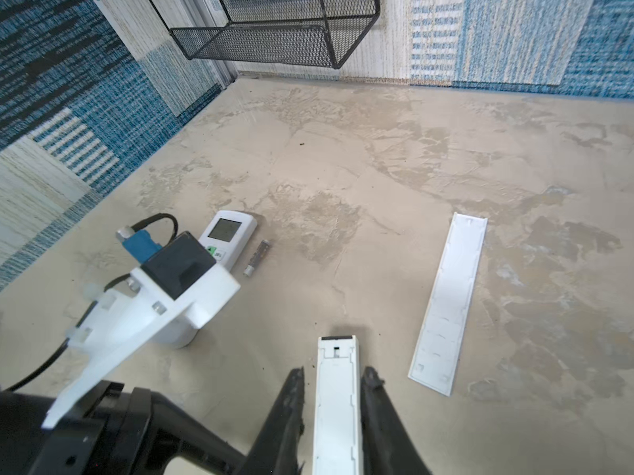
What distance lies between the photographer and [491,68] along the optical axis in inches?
13.97

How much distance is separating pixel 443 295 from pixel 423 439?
98mm

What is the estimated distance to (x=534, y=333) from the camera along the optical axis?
0.19 meters

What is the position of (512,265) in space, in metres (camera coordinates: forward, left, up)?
(0.217, -0.166, -0.022)

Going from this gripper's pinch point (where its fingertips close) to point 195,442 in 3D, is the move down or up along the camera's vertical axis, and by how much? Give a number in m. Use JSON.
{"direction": "down", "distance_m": 0.042}

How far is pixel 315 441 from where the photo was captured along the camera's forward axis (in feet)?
0.57

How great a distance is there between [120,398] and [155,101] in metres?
0.58

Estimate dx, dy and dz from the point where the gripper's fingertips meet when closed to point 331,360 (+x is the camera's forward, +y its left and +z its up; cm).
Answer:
(10.2, -0.6, -3.5)

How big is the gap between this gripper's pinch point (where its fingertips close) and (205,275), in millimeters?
99

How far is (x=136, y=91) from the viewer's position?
1.741 ft

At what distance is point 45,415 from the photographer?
120mm

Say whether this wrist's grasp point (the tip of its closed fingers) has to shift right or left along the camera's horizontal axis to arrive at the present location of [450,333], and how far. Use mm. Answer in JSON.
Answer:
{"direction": "right", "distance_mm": 99}

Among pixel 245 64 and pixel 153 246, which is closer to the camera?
pixel 153 246

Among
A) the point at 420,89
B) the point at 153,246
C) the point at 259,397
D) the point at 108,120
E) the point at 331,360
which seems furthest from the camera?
the point at 108,120

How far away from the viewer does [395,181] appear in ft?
1.00

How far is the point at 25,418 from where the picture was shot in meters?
0.12

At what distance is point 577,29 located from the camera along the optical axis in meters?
0.28

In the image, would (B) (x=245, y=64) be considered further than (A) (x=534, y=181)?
Yes

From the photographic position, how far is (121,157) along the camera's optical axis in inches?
21.33

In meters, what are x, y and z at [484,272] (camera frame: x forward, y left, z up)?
(0.220, -0.143, -0.028)

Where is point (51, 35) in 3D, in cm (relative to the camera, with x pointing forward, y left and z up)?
(42.6, 40.0, 28.8)

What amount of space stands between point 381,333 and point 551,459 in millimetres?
119

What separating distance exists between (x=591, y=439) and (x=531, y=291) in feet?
0.29

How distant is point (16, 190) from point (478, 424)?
66.4cm

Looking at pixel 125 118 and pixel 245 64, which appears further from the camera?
pixel 245 64

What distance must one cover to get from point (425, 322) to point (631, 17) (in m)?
0.37

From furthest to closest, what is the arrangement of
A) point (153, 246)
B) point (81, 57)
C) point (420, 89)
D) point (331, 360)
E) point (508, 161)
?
point (81, 57)
point (420, 89)
point (508, 161)
point (331, 360)
point (153, 246)
